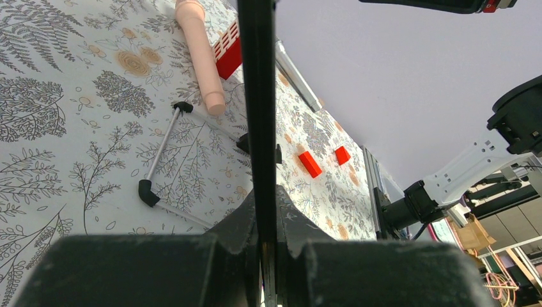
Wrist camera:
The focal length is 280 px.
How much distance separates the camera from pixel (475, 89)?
30.0 inches.
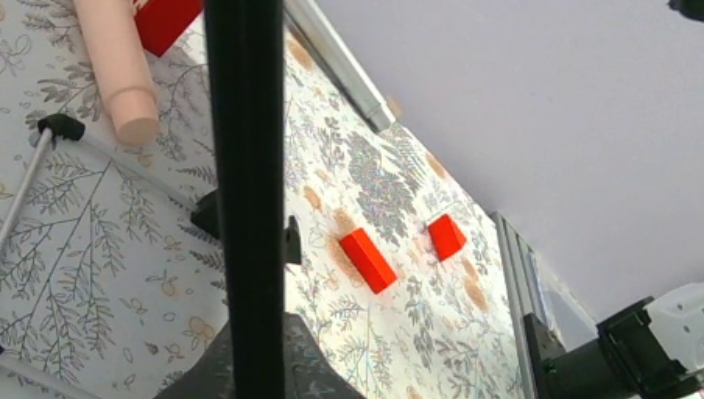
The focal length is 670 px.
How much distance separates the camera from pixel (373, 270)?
20.2 inches.
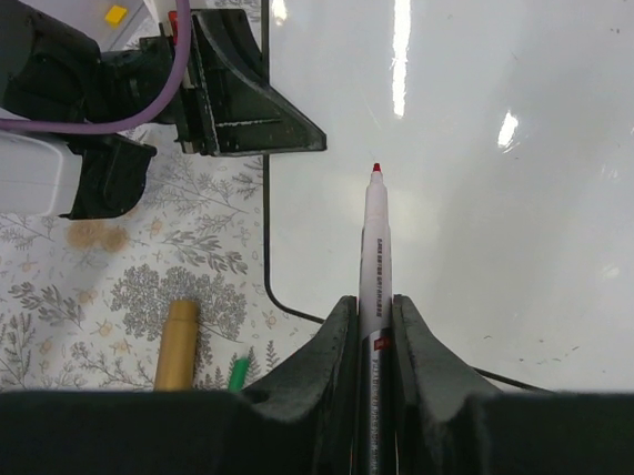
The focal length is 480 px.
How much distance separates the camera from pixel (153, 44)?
14.0 inches.
